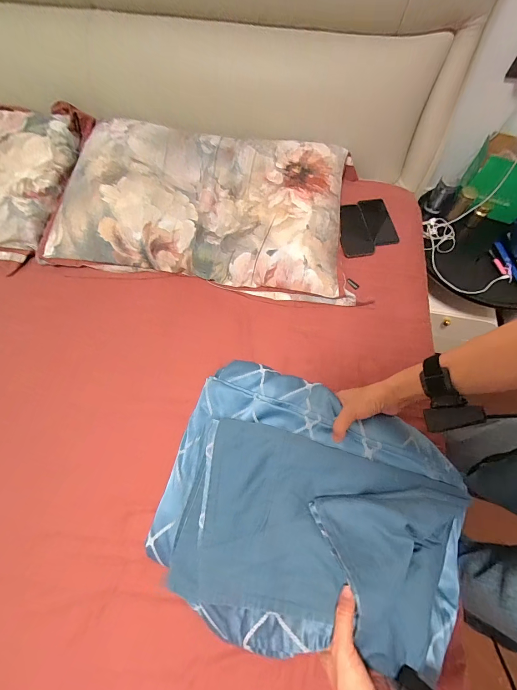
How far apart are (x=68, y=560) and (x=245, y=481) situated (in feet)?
1.03

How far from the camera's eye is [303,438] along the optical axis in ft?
1.69

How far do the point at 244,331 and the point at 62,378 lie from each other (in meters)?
0.37

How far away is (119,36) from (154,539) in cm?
116.0

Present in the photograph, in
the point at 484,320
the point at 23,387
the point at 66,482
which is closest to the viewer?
the point at 66,482

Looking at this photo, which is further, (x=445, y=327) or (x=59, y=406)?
(x=445, y=327)

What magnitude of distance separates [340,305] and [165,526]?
0.55m

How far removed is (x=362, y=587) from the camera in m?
0.37

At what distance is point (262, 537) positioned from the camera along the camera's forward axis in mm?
450

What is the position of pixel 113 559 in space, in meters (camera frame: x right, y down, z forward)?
(-0.238, 0.350, 0.522)

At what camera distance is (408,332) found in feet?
2.35

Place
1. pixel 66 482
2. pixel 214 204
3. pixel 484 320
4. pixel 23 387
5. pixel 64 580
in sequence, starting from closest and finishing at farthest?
pixel 64 580 → pixel 66 482 → pixel 23 387 → pixel 214 204 → pixel 484 320

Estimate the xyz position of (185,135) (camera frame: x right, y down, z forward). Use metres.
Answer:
(-0.188, -0.542, 0.827)

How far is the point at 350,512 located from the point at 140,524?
355 millimetres

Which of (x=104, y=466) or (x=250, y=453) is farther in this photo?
(x=104, y=466)

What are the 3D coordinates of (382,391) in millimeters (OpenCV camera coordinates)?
(182, 68, 469)

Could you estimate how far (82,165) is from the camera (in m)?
0.76

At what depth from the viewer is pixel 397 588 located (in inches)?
15.03

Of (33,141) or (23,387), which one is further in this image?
(33,141)

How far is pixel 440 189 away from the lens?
40.63 inches

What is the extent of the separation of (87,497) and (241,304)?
18.81 inches

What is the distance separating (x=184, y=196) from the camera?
0.78 m

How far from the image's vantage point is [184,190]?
0.78 m
